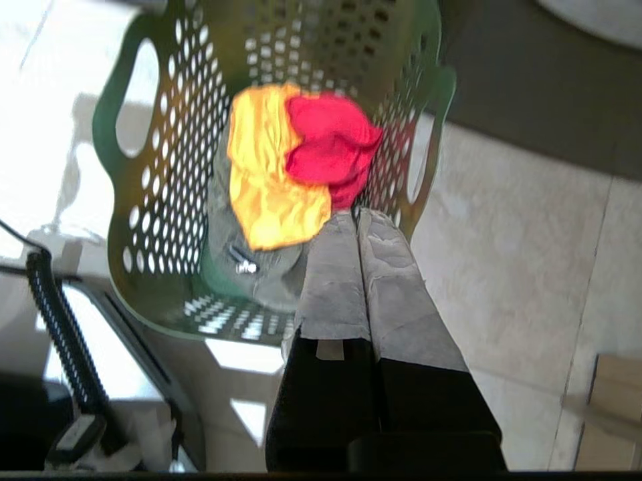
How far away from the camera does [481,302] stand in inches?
28.51

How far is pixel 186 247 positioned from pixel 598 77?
56.4 centimetres

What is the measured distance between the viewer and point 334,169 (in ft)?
1.896

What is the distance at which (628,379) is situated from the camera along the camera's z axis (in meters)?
0.644

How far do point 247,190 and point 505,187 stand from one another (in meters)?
0.456

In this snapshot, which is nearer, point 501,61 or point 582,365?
point 501,61

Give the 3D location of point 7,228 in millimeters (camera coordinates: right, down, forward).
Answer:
(-481, -19, 657)

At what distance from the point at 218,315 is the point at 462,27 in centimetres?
45.4

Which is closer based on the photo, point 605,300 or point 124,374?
point 124,374

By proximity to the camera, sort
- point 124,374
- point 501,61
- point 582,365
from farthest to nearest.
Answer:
point 582,365, point 501,61, point 124,374

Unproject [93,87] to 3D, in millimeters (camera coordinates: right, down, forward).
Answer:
(-377, -253, 712)

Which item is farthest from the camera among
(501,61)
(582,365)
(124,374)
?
(582,365)

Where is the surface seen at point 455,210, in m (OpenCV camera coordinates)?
(0.233, -0.052, 0.743)

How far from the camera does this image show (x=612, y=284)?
0.747m

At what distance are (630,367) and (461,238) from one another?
0.318 meters

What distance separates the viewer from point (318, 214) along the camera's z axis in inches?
23.61

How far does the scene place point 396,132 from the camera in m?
0.535

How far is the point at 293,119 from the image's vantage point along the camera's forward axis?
59.3 cm

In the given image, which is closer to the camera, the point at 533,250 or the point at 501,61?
the point at 501,61

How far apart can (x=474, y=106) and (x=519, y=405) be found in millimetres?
493

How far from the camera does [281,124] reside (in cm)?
61.5

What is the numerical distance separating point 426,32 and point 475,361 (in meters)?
0.510

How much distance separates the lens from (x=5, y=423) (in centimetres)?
40.9
